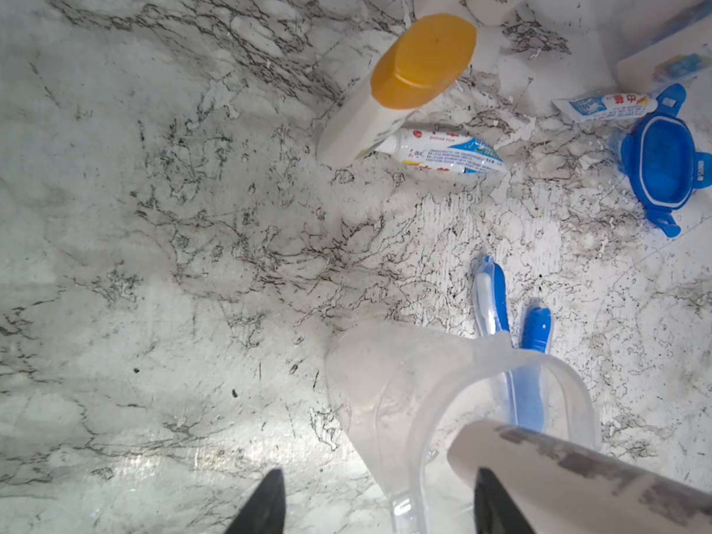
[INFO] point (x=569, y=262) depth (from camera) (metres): 0.311
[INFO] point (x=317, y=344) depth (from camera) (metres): 0.243
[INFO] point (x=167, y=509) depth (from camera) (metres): 0.217
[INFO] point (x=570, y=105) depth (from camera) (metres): 0.299
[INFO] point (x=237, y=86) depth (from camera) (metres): 0.224
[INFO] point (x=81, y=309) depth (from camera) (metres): 0.202
